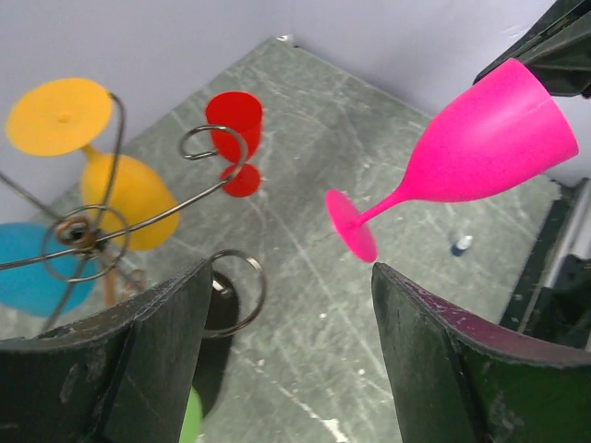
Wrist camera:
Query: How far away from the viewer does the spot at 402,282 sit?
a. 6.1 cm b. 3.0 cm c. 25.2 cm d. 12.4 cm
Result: d
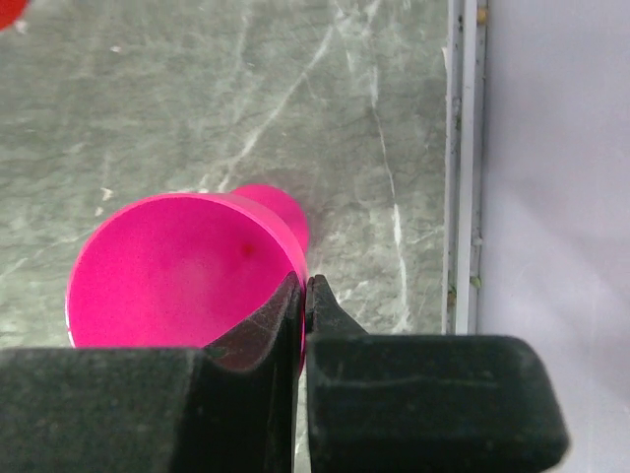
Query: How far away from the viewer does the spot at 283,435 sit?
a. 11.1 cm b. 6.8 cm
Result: b
